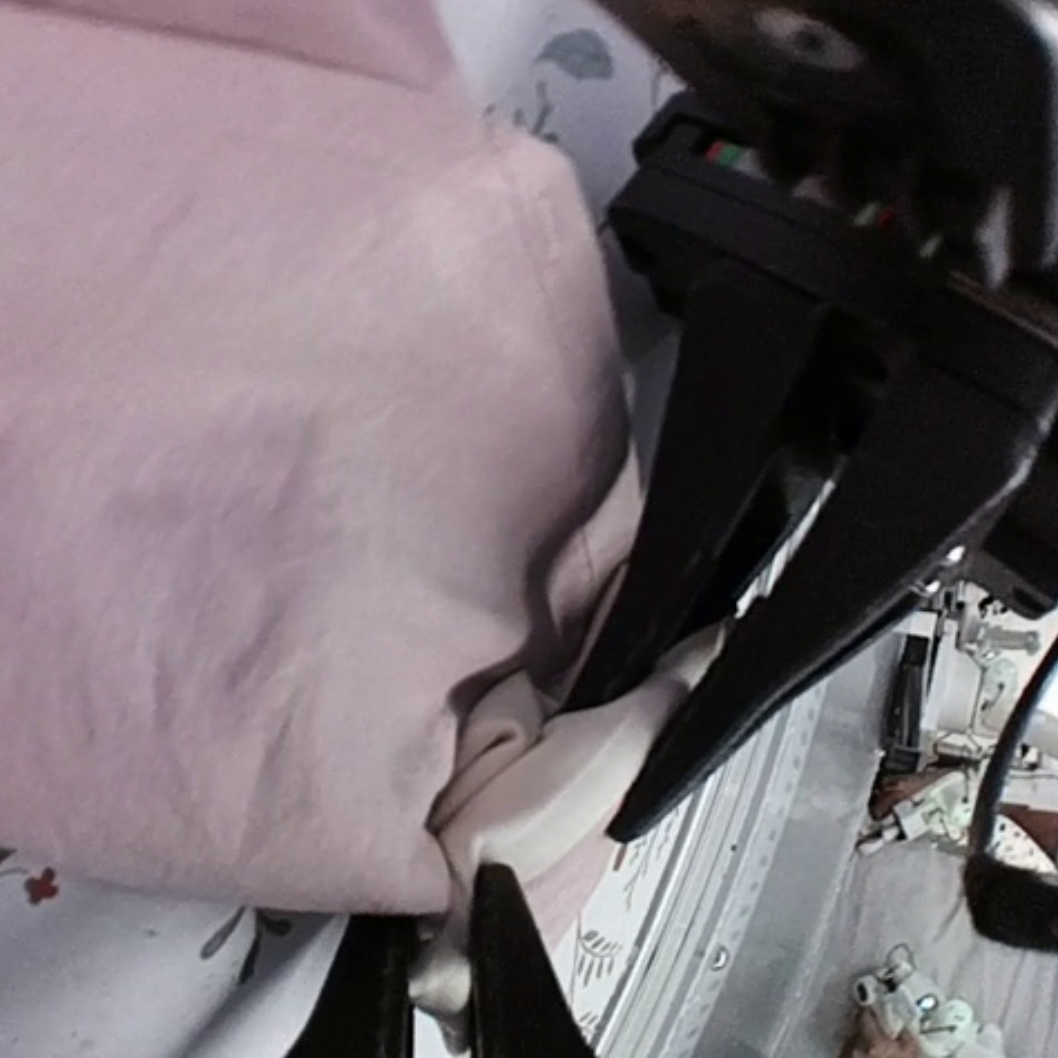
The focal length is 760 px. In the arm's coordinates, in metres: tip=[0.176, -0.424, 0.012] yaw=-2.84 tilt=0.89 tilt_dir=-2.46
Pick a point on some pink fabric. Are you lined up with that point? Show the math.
Pink fabric: at (181, 405)
Going straight down, the gripper lands at: (418, 885)
Offset right in the image ≈ -0.028 m
Offset up in the image ≈ 0.065 m
Image right, in the arm's axes = (cos(yaw), sin(yaw)) = (cos(-2.84), sin(-2.84)) = (-0.955, -0.297)
Image up, in the arm's axes = (-sin(yaw), cos(yaw)) = (0.297, -0.955)
Move = offset right × image right + offset up × image up = -0.028 × (-0.955, -0.297) + 0.065 × (0.297, -0.955) = (0.046, -0.054) m
New position = tip + move = (0.176, -0.424) + (0.046, -0.054) = (0.222, -0.478) m
Distance to move = √(0.046² + (-0.054)²) = 0.071 m
Lined up (within 0.02 m)? 0.071 ≥ 0.02, so no
